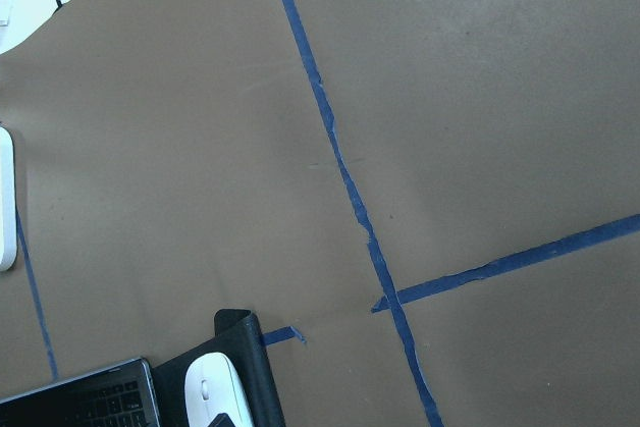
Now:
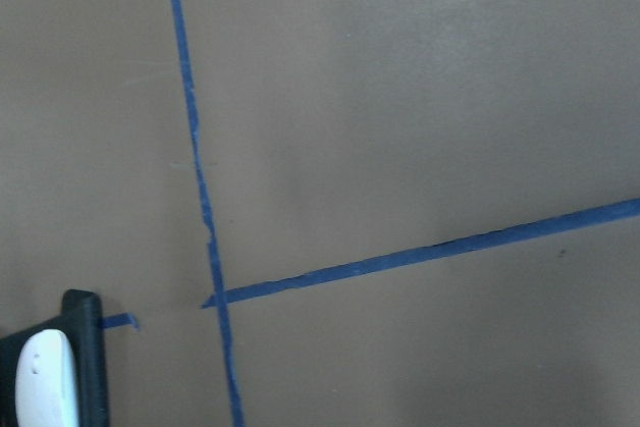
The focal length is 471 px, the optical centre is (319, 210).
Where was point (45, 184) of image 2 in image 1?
[175, 207]
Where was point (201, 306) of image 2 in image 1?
[371, 310]
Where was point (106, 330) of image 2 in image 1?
[269, 347]
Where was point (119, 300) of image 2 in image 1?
[277, 314]
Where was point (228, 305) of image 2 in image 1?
[403, 305]
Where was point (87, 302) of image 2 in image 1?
[247, 320]
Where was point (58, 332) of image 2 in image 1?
[221, 355]
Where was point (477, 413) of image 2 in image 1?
out of view
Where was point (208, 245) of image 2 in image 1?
[368, 245]
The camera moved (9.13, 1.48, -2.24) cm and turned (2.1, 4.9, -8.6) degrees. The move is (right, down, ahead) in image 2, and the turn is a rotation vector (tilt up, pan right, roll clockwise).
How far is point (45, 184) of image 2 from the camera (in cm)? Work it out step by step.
In image 1: (175, 207)
Lens distortion: small
Corrected for the turn = (175, 207) rotated by (-2.1, -4.9, 8.6) degrees = (131, 199)
Parallax in x = 131 - 45 = 86 px
Pixels from centre = 131 - 319 = -188 px
Depth = (focal length * move right - pixels from centre * move ahead) / parallax = (471 * 9.13 - (-188) * (-2.24)) / 86 = (4300.23 - 421.12) / 86 = 3879.11 / 86 = 45.1 cm
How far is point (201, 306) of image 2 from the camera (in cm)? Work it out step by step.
In image 1: (371, 310)
Lens distortion: small
Corrected for the turn = (371, 310) rotated by (-2.1, -4.9, 8.6) degrees = (314, 331)
Parallax in x = 314 - 201 = 113 px
Pixels from centre = 314 - 319 = -5 px
Depth = (focal length * move right - pixels from centre * move ahead) / parallax = (471 * 9.13 - (-5) * (-2.24)) / 113 = (4300.23 - 11.2) / 113 = 4289.03 / 113 = 38.0 cm
